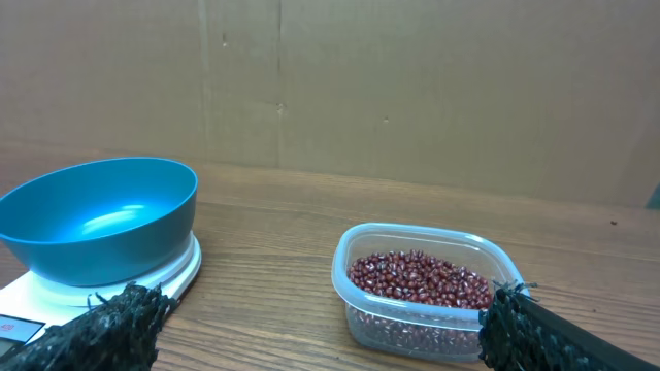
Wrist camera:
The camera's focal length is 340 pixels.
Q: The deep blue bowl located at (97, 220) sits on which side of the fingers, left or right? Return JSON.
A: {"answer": "left"}
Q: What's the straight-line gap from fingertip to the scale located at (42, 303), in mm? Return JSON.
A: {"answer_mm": 328}
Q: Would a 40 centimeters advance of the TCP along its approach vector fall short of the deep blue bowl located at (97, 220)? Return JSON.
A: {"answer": false}
